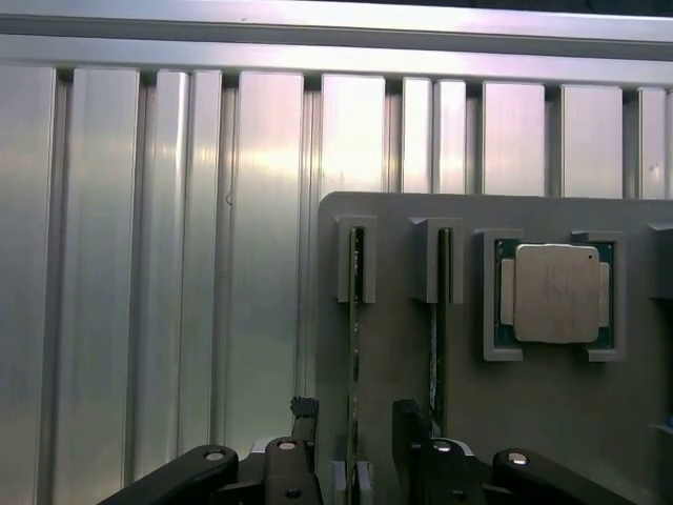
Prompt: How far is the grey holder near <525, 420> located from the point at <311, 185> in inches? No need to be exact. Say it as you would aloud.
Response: six inches

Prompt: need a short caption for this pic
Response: Black gripper fingers near a grey fixture holding a processor and upright boards on a ribbed metal surface.

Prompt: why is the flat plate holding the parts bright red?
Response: It isn't red, the plate is grey.

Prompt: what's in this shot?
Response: A grey fixture with a square metal-topped chip and thin upright boards sits on ribbed silver metal, with black gripper fingers at the bottom edge.

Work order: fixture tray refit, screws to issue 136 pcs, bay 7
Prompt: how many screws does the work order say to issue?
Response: It says to issue 136 pcs.

